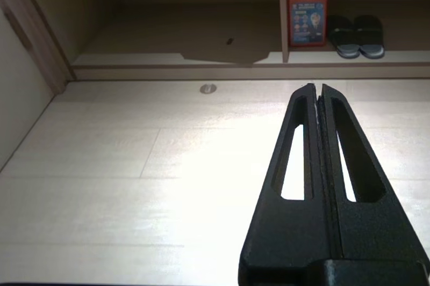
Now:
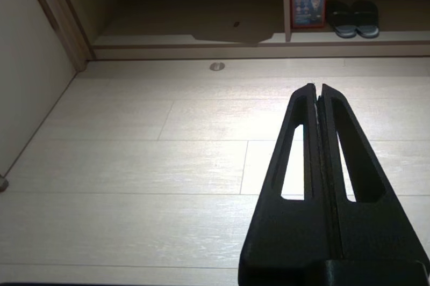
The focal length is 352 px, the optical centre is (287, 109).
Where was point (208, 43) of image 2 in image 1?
[198, 63]
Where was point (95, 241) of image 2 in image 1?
out of view
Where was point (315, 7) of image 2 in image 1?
[315, 25]
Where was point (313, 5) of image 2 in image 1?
[313, 22]
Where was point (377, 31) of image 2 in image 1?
[382, 51]
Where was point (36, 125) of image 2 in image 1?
[5, 158]
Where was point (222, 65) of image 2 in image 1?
[213, 87]
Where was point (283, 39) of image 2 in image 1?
[280, 60]
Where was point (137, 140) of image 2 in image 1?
[117, 177]
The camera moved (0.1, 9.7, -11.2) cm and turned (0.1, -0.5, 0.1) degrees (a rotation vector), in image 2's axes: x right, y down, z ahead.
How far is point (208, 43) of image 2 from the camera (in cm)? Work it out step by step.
In image 1: (198, 63)
Lens distortion: small
With the camera's turn undone = (198, 63) rotated by (-0.1, 0.5, -0.1) degrees = (201, 64)
Parallax in y = 64 - 43 = 21 px
Pixels from centre = 64 - 109 = -45 px
Depth = (focal length * move down - pixels from centre * move ahead) / parallax = (352 * 9.7 - (-45) * (-11.2)) / 21 = (3414.4 - 504) / 21 = 2910.4 / 21 = 138.6 cm
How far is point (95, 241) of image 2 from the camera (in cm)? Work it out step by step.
In image 1: out of view, so can't triangulate
Estimated depth ~ 85.6 cm
